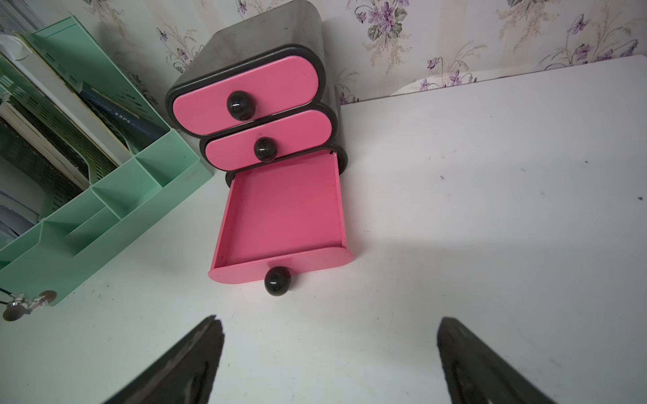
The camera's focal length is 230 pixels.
right or left: which way should the pink drawer at (302, 131) be moved, in this photo, to come into line with the gripper?
A. right B. left

A. right

Quick check: is the knob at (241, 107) left or right of the hand in the frame?
A. left B. right

A. left

